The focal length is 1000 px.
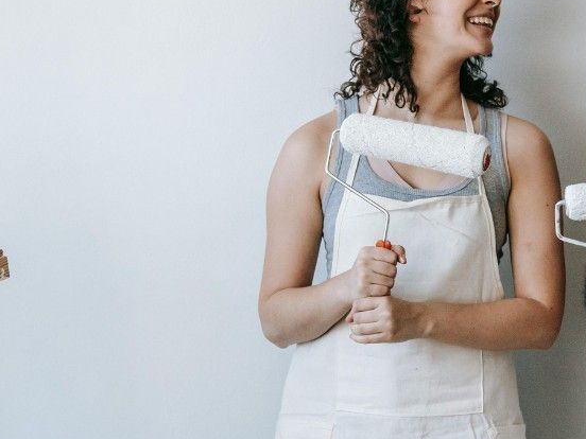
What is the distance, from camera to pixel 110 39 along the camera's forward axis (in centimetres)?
204

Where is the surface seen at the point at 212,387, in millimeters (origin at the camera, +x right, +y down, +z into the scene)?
(-162, 342, 2086)

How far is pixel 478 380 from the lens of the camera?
5.43 ft

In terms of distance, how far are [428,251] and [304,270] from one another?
22 cm

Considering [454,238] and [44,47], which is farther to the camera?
[44,47]

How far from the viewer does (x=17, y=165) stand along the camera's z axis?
2.11m

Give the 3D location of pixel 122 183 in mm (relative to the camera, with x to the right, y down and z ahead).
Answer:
(-347, -74, 2074)

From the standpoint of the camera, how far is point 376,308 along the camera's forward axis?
4.96ft

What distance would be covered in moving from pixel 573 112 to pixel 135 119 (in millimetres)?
877

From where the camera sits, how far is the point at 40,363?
2.14 metres

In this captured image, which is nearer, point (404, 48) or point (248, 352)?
point (404, 48)

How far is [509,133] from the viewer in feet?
5.63

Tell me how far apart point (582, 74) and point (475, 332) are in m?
0.61

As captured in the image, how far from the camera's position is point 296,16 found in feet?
6.49

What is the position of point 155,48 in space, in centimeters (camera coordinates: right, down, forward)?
(-28, -35, 203)

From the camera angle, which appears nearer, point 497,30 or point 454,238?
point 454,238

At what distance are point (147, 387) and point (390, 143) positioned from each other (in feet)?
3.00

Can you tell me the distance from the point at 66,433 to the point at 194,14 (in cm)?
91

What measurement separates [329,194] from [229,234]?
40 centimetres

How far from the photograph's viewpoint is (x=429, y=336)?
158 cm

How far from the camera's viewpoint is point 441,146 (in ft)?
4.64
